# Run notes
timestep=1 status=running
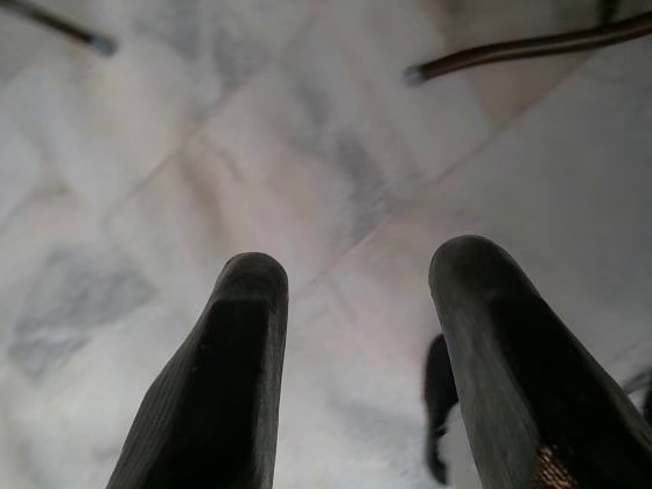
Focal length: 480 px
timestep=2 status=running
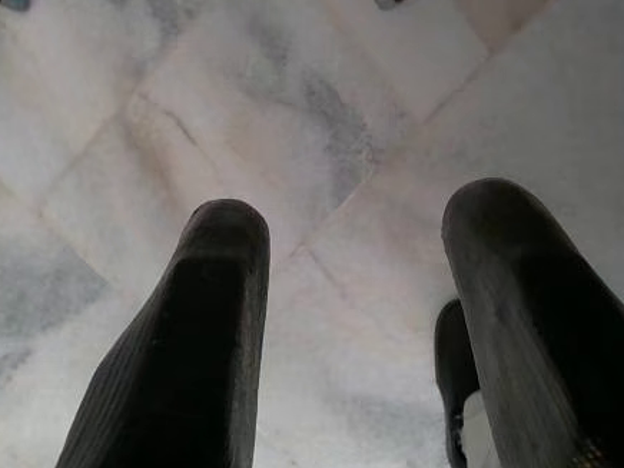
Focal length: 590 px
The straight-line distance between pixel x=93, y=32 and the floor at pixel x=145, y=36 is 3 inches.
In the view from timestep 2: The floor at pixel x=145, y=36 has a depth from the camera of 28 inches.
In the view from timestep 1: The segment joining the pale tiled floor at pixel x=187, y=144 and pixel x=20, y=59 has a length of 14 inches.
